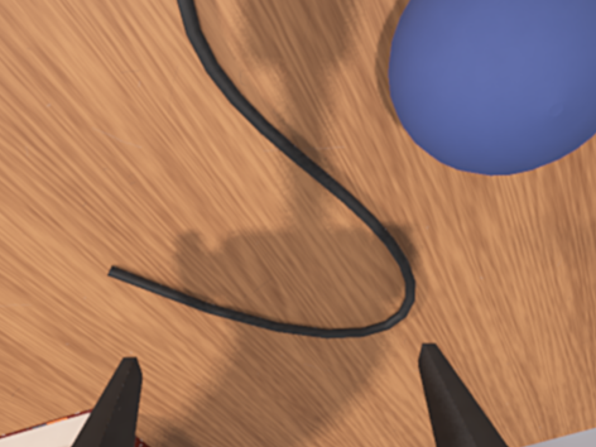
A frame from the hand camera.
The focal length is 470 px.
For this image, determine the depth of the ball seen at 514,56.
98mm
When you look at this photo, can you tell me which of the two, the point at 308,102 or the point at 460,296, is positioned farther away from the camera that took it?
the point at 460,296
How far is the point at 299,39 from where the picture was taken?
146mm
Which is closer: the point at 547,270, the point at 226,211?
the point at 226,211
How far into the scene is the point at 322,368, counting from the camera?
246mm
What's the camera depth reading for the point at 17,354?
225mm
